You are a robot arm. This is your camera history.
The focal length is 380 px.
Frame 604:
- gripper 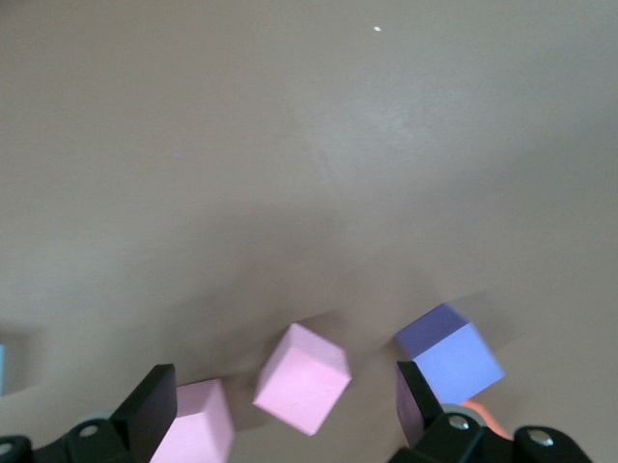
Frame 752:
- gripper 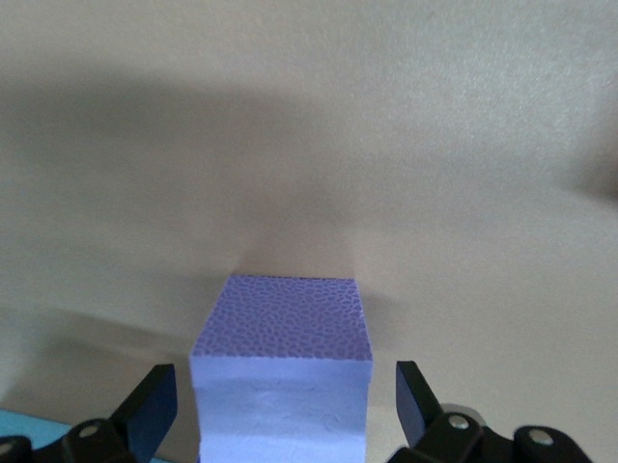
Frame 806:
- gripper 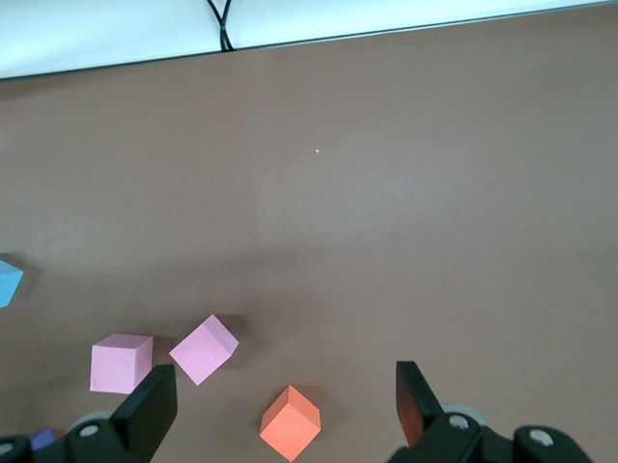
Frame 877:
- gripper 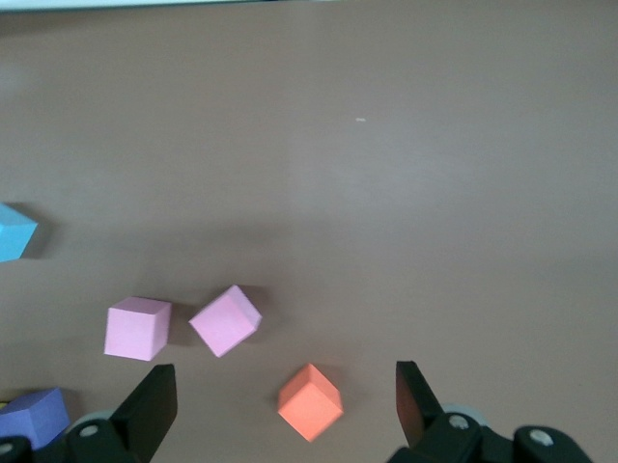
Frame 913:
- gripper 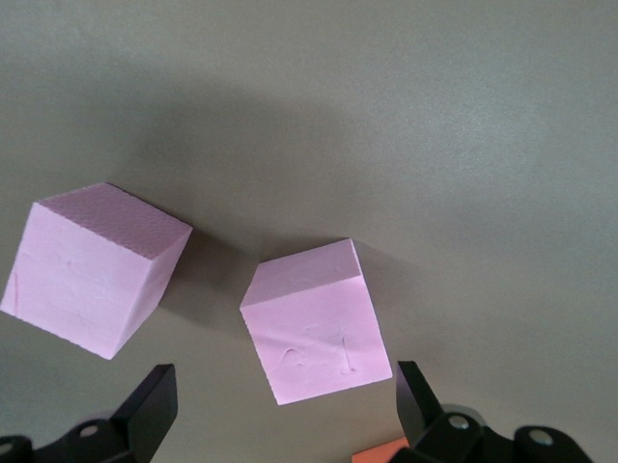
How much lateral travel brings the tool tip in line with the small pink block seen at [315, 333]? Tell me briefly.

Approximately 13 mm to the right.

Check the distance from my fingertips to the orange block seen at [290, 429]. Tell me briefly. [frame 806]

The orange block seen at [290, 429] is 400 mm away.

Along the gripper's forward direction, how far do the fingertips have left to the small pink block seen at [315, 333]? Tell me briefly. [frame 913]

21 mm or so.

